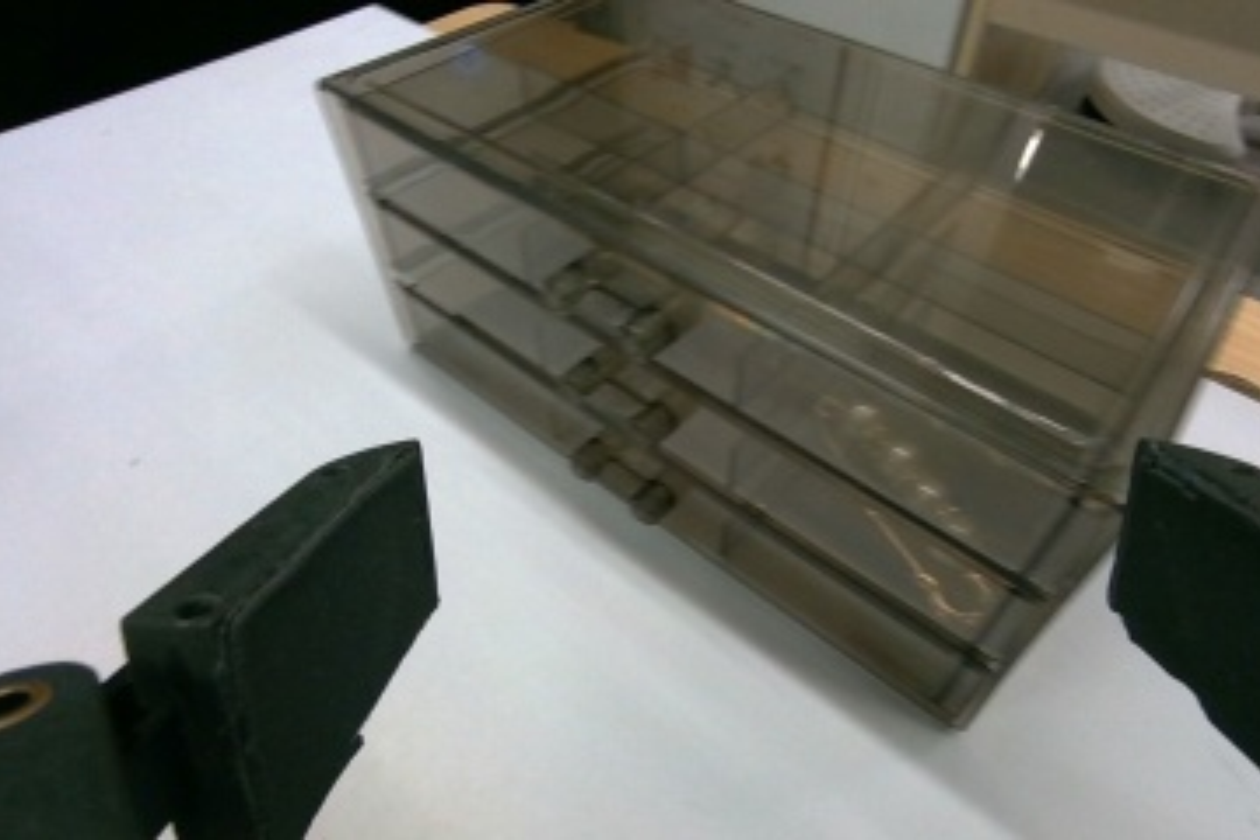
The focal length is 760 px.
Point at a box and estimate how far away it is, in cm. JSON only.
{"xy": [789, 348], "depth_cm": 15.6}
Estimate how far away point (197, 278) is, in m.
0.320
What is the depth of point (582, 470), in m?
0.235
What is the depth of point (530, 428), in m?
0.265
